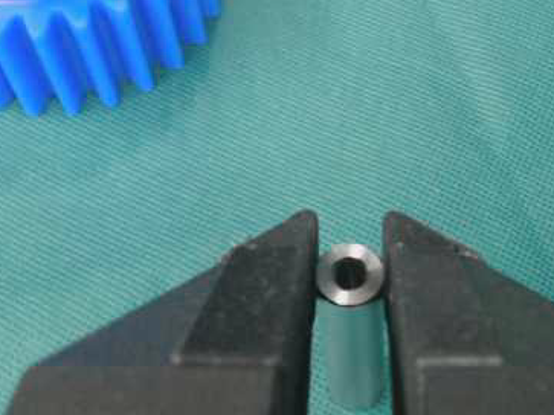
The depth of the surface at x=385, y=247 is 0.14m.
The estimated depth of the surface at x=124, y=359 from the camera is 0.09m.
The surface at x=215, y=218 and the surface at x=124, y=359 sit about 0.13m from each other.
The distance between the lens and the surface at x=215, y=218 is 0.23m.
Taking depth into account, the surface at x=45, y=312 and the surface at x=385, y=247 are 0.10m apart.
